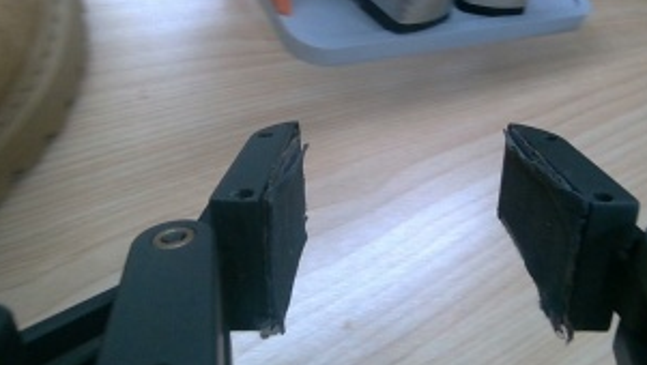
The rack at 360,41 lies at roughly 25.2 centimetres from the camera.
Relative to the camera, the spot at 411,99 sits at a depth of 24.9 centimetres.
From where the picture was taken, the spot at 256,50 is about 25.0 centimetres away.
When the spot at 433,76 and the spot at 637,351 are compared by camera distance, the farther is the spot at 433,76.
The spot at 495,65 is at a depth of 28.0 centimetres.
